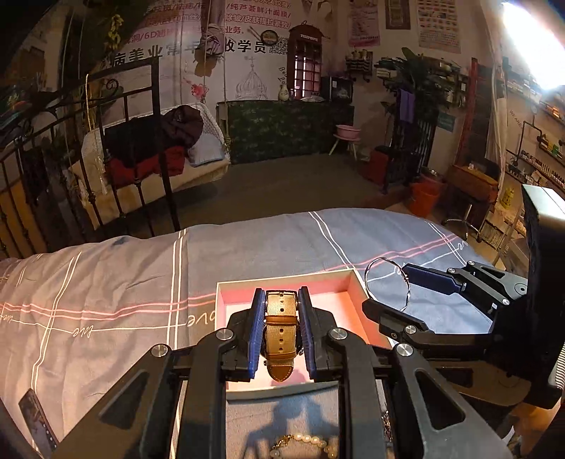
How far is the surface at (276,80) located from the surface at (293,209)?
Straight line: 2.07 m.
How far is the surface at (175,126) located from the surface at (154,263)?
Straight line: 1.39 m.
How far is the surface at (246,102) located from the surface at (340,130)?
Straight line: 1.27 m.
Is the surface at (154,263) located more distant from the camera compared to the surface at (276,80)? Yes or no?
No.
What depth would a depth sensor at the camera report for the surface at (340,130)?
The surface at (340,130) sits about 2.53 m away.
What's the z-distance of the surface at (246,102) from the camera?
It's about 2.01 m away.
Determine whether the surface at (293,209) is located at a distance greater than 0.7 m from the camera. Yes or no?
Yes.
